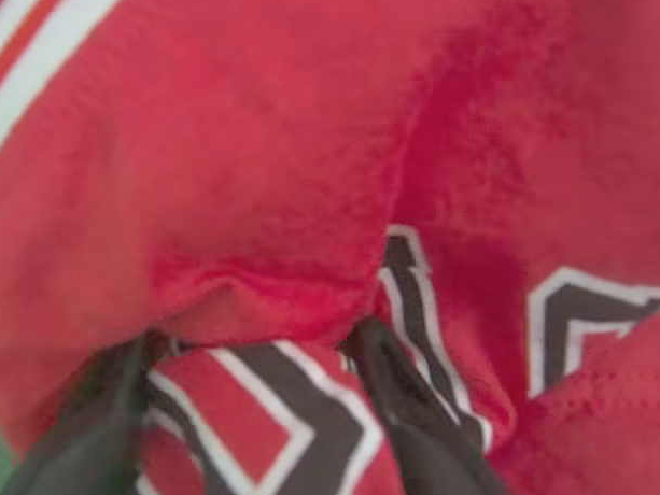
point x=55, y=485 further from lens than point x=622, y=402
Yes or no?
no
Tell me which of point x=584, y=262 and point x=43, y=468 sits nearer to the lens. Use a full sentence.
Between point x=584, y=262 and point x=43, y=468, the lens is nearest to point x=43, y=468.
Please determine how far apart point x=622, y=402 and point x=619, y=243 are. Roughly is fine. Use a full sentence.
A string stretched from point x=622, y=402 to point x=619, y=243 would measure 3cm.
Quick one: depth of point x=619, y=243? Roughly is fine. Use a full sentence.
The estimated depth of point x=619, y=243 from the camera is 8cm.
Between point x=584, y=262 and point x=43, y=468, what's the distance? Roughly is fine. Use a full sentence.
The direct distance between point x=584, y=262 and point x=43, y=468 works out to 8cm.
